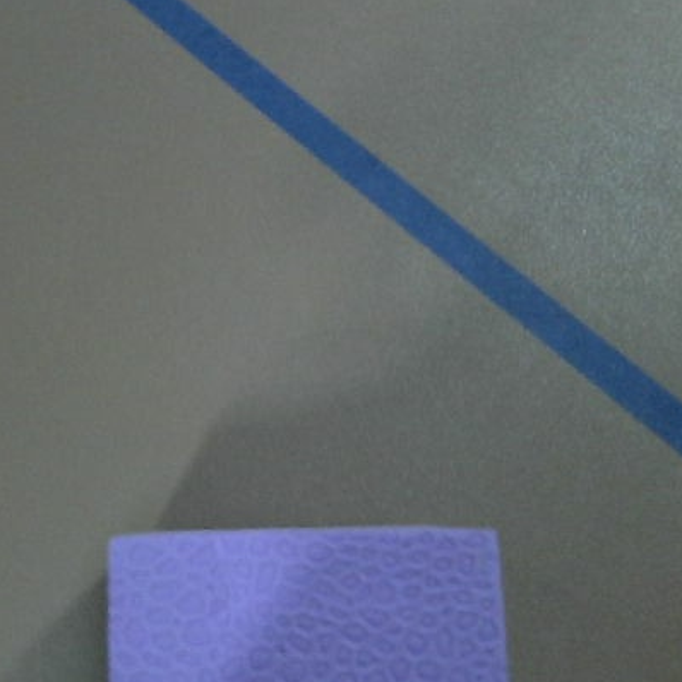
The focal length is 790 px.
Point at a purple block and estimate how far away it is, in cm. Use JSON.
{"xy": [343, 638], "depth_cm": 13.2}
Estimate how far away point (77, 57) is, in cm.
22.2
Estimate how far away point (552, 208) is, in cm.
20.5
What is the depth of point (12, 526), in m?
0.20
